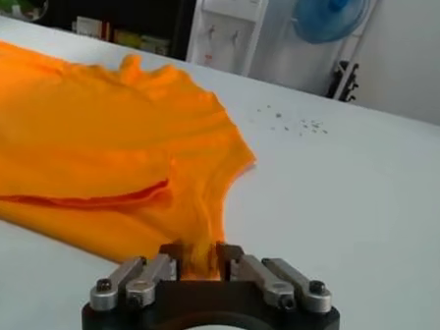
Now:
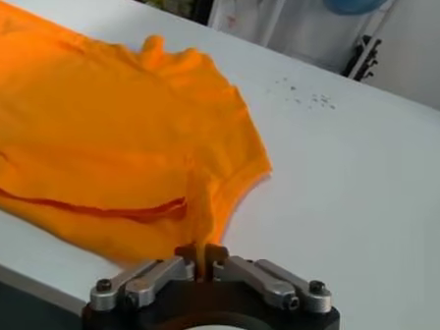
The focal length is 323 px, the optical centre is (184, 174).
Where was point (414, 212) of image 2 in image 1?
out of view
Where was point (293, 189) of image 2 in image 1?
[294, 236]
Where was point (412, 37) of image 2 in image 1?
[388, 59]
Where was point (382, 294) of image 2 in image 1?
out of view
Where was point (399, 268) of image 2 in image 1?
out of view
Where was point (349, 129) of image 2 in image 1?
[348, 154]
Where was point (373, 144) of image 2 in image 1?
[379, 170]
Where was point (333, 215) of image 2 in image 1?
[351, 267]
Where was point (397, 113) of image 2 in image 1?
[396, 132]
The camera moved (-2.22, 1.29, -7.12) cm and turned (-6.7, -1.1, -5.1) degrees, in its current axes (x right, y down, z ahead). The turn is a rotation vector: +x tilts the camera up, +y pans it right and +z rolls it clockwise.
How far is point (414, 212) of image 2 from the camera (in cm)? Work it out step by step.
Same point in image 1: out of view, so can't triangulate
Estimated depth ≈ 36.3 cm
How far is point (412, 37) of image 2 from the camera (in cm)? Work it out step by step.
Same point in image 1: (388, 59)
Lens distortion: small
With the camera's turn undone = (388, 59) rotated by (6.7, 1.1, 5.1) degrees = (419, 33)
Parallax in x = 419 - 412 = 7 px, too small to triangulate
Estimated depth ≈ 165.7 cm
